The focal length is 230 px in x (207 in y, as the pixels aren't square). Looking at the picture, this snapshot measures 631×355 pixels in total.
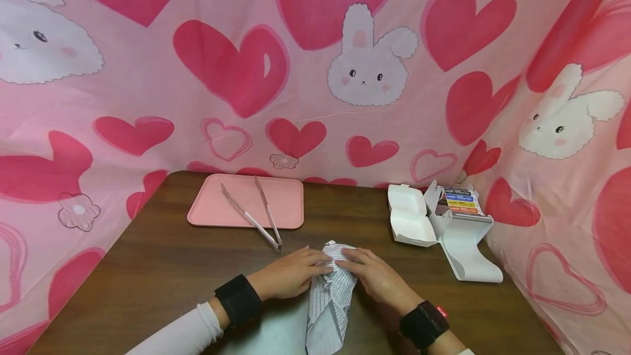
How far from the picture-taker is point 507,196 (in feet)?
2.073

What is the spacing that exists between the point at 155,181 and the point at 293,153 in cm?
40.5

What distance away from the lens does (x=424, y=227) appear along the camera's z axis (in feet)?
2.329

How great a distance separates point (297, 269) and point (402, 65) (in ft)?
1.690

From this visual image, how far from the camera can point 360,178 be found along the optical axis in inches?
31.07

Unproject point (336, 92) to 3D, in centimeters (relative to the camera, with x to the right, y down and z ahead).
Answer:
(3.8, -21.8, 53.1)

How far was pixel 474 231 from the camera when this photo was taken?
2.141 ft

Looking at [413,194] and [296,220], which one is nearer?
[296,220]

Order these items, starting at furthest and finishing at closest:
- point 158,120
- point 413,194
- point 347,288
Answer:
point 413,194 > point 158,120 > point 347,288

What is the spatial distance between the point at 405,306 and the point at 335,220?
0.318 m

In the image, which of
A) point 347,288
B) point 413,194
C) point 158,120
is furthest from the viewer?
point 413,194

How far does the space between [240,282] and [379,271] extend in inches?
10.16

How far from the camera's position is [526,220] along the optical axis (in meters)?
0.590

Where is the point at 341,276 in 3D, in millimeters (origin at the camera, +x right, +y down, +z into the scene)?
(46, 240, 503)

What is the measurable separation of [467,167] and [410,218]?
0.311 meters

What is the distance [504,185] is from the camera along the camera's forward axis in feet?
2.070

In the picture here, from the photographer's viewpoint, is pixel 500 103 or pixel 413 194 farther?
pixel 413 194

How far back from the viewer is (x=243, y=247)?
0.568 m

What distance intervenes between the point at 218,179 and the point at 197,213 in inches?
5.49

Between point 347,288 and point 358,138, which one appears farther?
point 358,138

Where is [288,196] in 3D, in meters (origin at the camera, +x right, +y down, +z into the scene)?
(-0.097, 0.066, 0.706)

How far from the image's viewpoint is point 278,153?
2.240ft

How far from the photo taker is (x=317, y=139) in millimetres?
636
